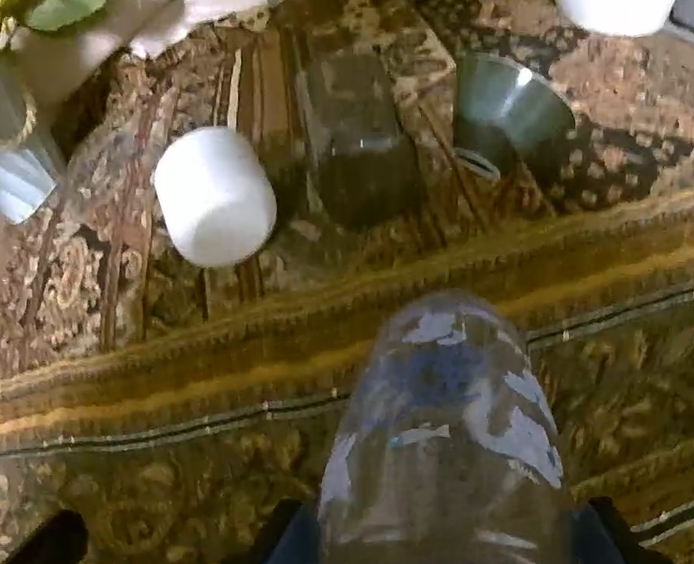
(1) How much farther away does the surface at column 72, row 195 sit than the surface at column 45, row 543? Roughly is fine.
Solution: That's about 317 mm.
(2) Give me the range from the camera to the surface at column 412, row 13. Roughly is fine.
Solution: Roughly 431 mm.
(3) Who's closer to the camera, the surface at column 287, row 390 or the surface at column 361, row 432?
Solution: The closer one is the surface at column 361, row 432.
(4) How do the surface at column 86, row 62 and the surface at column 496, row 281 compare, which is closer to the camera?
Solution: the surface at column 496, row 281
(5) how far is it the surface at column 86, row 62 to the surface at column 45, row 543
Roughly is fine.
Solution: Looks like 534 mm.
